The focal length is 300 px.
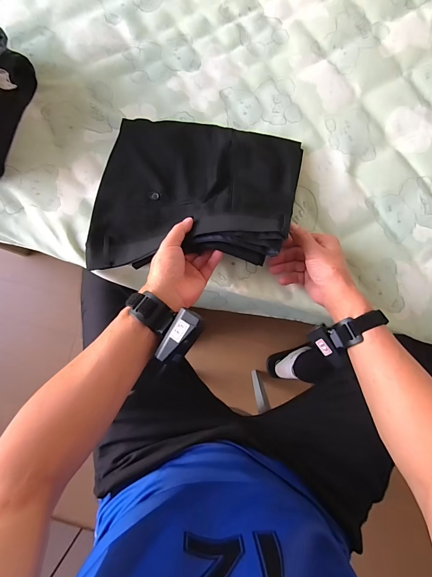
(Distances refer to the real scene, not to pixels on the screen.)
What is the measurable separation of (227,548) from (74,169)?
1.915 feet

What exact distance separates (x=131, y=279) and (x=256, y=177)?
29.2cm

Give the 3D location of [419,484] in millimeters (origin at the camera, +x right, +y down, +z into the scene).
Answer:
(219, 211, 331)

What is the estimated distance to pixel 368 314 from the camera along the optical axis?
408 mm

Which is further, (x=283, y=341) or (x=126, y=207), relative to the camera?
(x=283, y=341)

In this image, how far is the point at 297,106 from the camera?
21.83 inches

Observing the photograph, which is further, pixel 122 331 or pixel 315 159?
pixel 315 159

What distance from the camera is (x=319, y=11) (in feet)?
1.920

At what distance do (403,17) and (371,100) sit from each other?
0.194 metres

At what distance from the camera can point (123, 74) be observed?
564mm

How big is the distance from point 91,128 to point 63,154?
0.236ft

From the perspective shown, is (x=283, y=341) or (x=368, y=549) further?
(x=283, y=341)

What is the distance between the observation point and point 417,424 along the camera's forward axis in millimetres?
339

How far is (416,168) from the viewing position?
55.5 centimetres

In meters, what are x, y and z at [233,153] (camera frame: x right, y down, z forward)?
(0.029, -0.224, 0.492)

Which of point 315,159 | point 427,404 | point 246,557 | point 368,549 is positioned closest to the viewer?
point 246,557

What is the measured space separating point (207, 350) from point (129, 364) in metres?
0.821

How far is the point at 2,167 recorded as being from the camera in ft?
1.745

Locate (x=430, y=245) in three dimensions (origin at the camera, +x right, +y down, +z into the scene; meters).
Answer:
(0.372, -0.074, 0.524)

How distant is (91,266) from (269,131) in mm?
406

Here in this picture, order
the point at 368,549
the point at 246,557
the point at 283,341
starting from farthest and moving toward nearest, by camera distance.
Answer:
1. the point at 283,341
2. the point at 368,549
3. the point at 246,557

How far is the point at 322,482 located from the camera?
45.0cm

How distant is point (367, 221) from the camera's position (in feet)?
1.708
